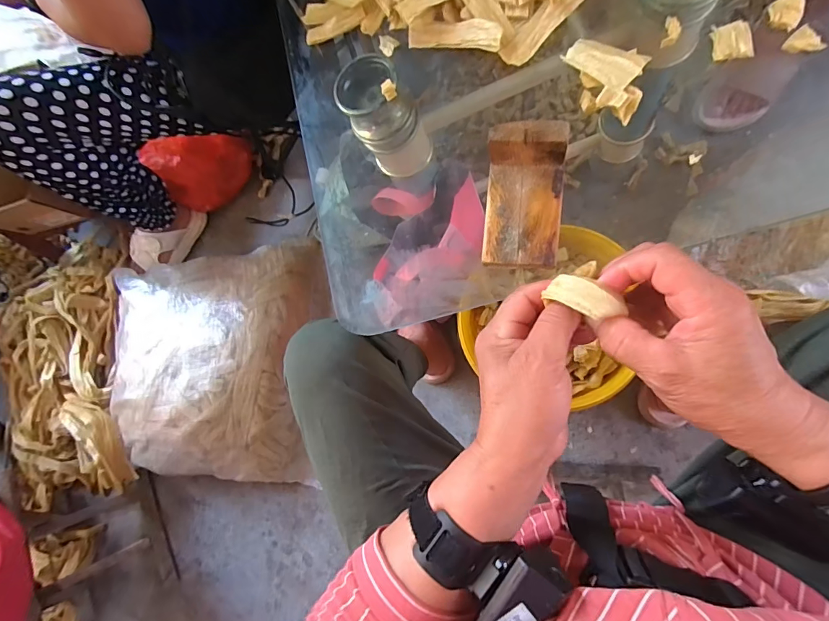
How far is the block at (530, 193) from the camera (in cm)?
33.9
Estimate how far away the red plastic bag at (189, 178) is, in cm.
94.5
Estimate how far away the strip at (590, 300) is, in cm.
24.6
